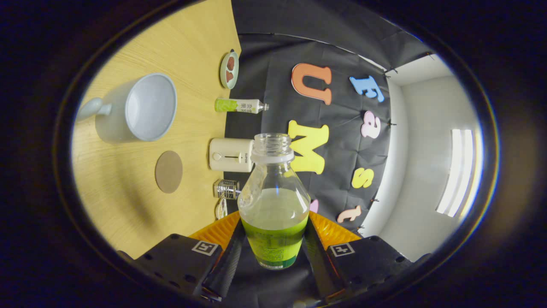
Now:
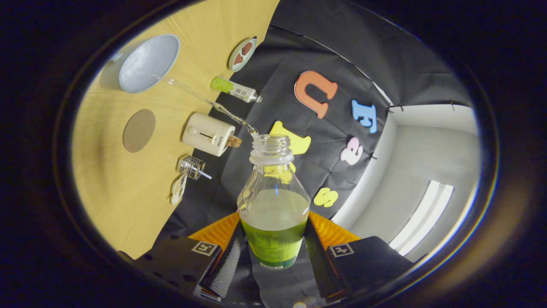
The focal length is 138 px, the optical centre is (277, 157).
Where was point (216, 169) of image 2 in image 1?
hidden
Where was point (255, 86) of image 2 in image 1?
[257, 96]
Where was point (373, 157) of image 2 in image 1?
[392, 124]
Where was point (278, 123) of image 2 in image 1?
[292, 122]
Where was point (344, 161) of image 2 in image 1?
[367, 136]
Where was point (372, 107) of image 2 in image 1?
[370, 77]
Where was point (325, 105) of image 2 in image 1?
[328, 90]
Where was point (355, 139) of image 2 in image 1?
[369, 113]
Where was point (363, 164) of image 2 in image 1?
[386, 134]
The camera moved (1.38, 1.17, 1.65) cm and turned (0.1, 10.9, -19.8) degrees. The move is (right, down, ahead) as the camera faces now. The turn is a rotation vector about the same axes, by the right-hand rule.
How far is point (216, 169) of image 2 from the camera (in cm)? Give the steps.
In image 1: hidden, so can't triangulate
Depth by eye ≈ 74.5 cm
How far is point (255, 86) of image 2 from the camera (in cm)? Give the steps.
In image 1: (257, 96)
Lens distortion: too large to triangulate
Depth by eye ≈ 64.1 cm
